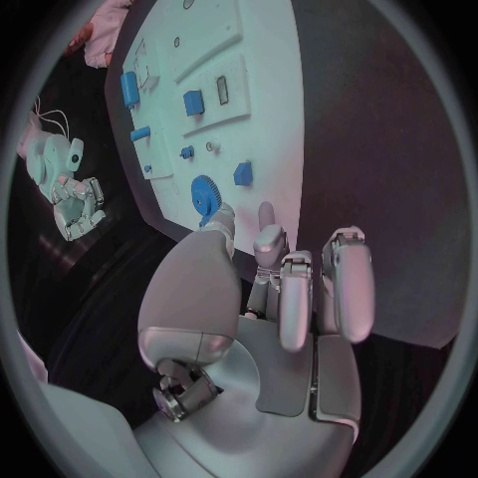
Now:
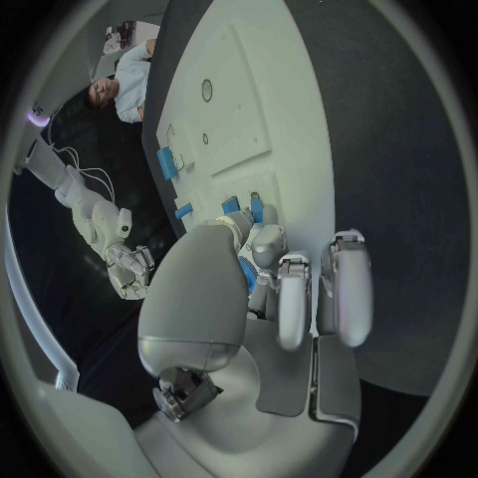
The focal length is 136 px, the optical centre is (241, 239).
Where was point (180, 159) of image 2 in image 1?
[145, 72]
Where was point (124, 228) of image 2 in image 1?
[74, 158]
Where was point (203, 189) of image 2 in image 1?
[165, 104]
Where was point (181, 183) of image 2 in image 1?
[141, 109]
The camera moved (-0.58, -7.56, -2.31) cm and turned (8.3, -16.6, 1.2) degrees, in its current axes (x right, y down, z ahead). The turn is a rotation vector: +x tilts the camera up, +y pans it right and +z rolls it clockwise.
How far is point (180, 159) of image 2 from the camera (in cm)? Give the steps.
Match in image 1: (145, 72)
Lens distortion: too large to triangulate
Estimated depth ≈ 20.5 cm
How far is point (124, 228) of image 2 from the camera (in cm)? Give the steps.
Match in image 1: (74, 158)
Lens distortion: too large to triangulate
Estimated depth ≈ 24.9 cm
